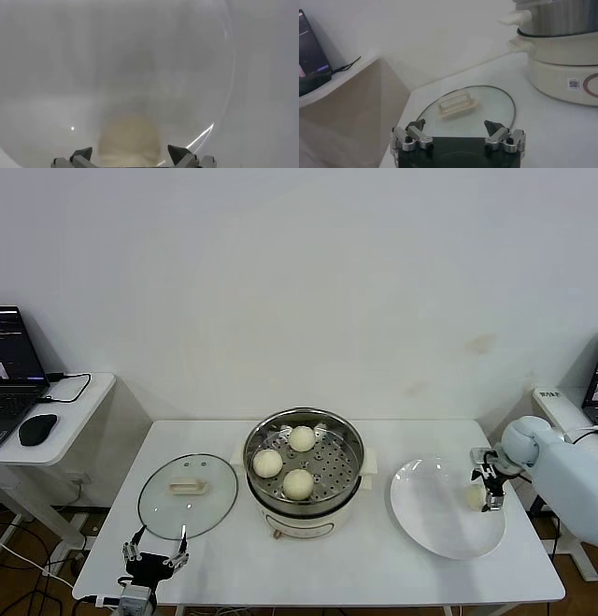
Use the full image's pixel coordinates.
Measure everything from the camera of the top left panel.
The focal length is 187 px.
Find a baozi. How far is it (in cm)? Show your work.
Location: (128, 140)
Edges: (98, 141), (160, 139)
Apparent size = sqrt((160 - 98)^2 + (141 - 139)^2) = 62 px
Physical size ≈ 8.3 cm
Depth = focal length * physical size / apparent size = 187 * 8.3 / 62 = 25.0 cm
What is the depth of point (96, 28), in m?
0.22
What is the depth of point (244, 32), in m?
0.25
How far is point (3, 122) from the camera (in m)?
0.22
